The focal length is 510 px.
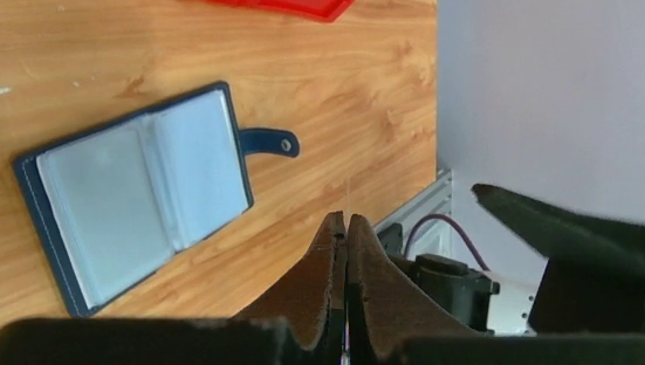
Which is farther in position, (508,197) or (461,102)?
(461,102)

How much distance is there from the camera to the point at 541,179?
744 millimetres

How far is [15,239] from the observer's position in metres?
0.27

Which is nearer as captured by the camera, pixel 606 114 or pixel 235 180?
pixel 235 180

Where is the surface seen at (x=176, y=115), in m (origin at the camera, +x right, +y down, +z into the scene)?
(-0.095, -0.044, 0.334)

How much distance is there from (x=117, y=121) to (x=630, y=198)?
67.2cm

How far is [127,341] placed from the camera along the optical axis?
0.109 ft

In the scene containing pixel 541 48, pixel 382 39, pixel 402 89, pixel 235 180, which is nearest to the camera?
pixel 235 180

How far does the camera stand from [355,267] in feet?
0.34

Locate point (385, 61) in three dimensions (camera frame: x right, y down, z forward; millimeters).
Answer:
(75, -144, 592)

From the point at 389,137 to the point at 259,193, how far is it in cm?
24.4

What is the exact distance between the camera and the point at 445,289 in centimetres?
47.8

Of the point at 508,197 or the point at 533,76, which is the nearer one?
the point at 508,197

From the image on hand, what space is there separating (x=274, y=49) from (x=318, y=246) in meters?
0.33

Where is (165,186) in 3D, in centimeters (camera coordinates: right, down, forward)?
(-10.1, 0.2, 33.5)

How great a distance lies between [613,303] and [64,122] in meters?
0.29

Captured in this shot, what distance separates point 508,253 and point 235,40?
1.993 feet

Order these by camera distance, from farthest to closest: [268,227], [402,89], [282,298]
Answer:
1. [402,89]
2. [268,227]
3. [282,298]

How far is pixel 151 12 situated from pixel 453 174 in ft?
1.99

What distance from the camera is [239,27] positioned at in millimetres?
384

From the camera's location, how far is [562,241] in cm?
21.6

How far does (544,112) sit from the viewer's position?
0.71 m

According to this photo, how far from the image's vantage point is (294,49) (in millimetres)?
442
